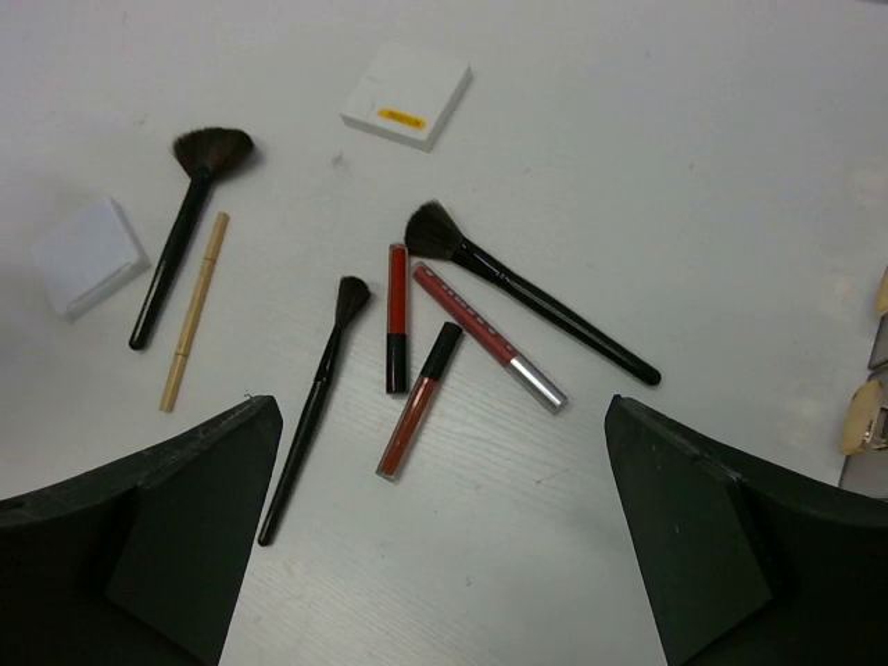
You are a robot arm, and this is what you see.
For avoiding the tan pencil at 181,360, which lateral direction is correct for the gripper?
Right
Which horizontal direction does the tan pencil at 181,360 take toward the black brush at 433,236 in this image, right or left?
Right
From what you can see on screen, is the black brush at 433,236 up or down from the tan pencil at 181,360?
Up
